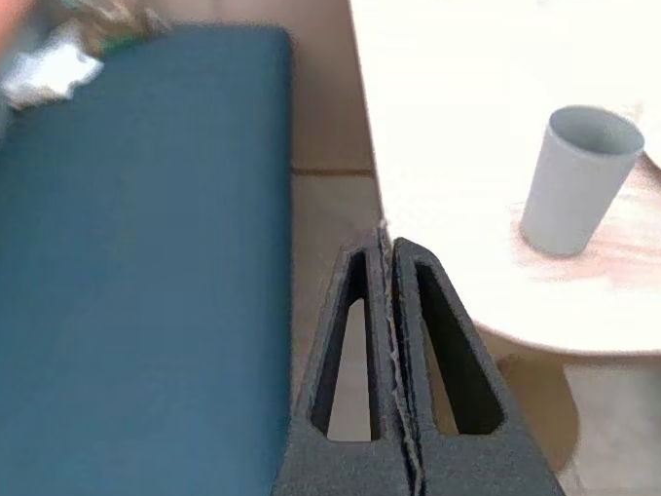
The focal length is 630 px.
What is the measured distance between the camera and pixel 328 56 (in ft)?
5.324

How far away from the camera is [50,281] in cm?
88.4

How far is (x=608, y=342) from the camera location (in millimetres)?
496

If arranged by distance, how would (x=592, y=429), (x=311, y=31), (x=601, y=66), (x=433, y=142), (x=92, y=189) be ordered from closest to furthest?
(x=433, y=142) < (x=601, y=66) < (x=92, y=189) < (x=592, y=429) < (x=311, y=31)

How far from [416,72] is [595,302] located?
0.384 m

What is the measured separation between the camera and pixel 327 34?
1.583 metres

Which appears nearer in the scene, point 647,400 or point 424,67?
point 424,67

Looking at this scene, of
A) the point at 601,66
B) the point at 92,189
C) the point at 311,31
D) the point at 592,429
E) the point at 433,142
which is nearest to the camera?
the point at 433,142

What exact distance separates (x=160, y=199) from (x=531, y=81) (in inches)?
23.04

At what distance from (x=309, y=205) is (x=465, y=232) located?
1.222 meters

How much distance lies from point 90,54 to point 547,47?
96.1 cm

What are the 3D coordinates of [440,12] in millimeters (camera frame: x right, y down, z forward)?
(156, -337, 923)

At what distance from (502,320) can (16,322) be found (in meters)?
0.643

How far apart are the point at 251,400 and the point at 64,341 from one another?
0.837 ft

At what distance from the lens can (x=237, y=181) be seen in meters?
1.065

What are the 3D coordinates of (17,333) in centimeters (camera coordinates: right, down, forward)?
(-41.0, 11.2, 81.5)

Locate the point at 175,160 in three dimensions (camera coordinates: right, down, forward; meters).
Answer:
(-0.269, -0.151, 1.100)

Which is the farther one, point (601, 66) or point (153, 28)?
point (153, 28)

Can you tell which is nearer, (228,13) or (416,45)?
(416,45)

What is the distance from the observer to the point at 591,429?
1.315 metres

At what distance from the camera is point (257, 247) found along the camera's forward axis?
3.124ft

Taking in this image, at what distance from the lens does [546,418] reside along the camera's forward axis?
130.7 centimetres

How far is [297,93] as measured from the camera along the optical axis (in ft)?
5.526
